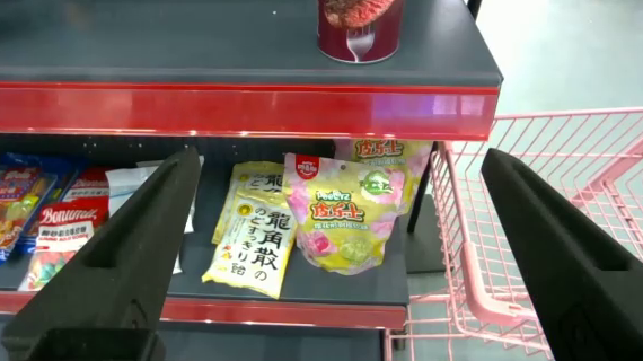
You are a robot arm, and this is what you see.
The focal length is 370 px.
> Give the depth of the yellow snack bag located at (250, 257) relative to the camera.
62 cm
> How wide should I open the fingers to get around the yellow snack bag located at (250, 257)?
12 cm
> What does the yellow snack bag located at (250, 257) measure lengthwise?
18 cm
